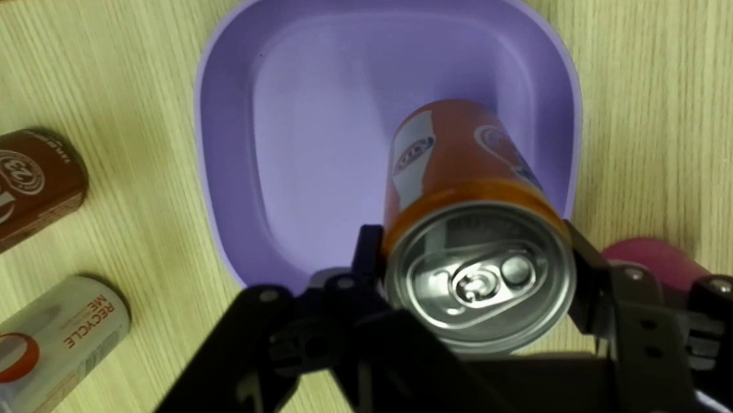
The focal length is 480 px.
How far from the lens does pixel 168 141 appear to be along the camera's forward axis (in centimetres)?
28.0

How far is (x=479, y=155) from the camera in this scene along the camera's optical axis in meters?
0.154

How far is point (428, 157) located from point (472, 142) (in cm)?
1.6

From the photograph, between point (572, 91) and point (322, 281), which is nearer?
point (322, 281)

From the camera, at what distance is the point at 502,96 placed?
9.27 inches

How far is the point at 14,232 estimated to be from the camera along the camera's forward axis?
0.818ft

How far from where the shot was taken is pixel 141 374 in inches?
14.18

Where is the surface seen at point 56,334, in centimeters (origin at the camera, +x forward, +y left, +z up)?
(28.1, 17.9, -7.4)

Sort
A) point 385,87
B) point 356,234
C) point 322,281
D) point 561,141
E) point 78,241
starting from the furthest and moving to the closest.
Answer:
point 78,241, point 356,234, point 385,87, point 561,141, point 322,281

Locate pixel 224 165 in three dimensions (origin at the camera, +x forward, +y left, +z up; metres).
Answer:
(0.257, 0.076, 0.022)

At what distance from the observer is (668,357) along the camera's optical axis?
82mm

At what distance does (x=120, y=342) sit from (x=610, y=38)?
350 mm

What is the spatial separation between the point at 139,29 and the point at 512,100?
0.656 feet

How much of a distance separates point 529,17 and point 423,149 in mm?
79

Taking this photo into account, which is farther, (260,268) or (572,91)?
(260,268)

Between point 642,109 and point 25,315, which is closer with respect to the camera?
point 642,109

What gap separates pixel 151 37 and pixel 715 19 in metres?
0.277

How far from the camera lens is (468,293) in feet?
0.464

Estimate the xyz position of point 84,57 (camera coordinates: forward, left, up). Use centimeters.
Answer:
(26.7, 15.7, 8.3)

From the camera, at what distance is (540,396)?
8.3cm

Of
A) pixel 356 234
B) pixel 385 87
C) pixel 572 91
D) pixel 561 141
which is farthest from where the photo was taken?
pixel 356 234

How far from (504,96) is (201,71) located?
0.148 metres

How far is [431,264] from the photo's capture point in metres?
0.141
